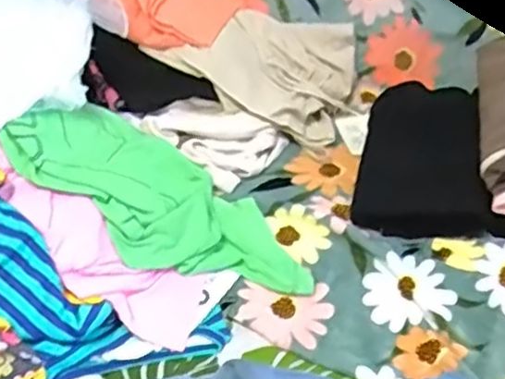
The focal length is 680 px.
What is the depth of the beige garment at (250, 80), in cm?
103.0
